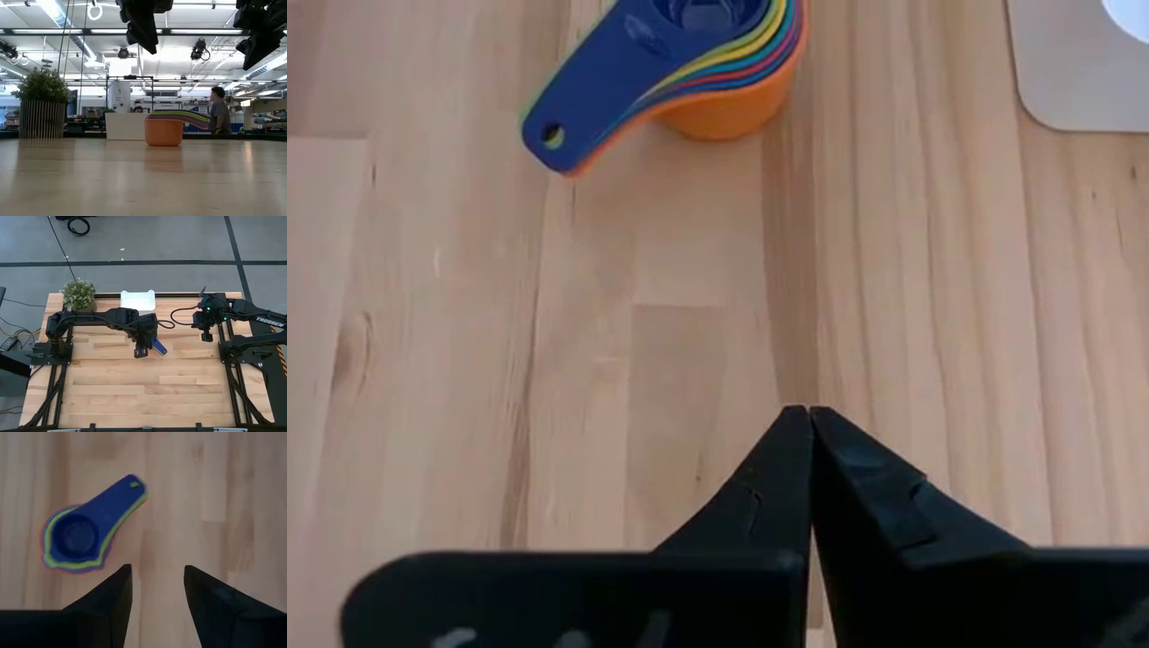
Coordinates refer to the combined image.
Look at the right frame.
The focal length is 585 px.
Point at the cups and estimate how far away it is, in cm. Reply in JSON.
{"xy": [683, 73], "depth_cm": 24.5}
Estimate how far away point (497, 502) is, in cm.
26.7
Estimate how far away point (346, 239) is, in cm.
28.5
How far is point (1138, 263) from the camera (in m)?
0.318
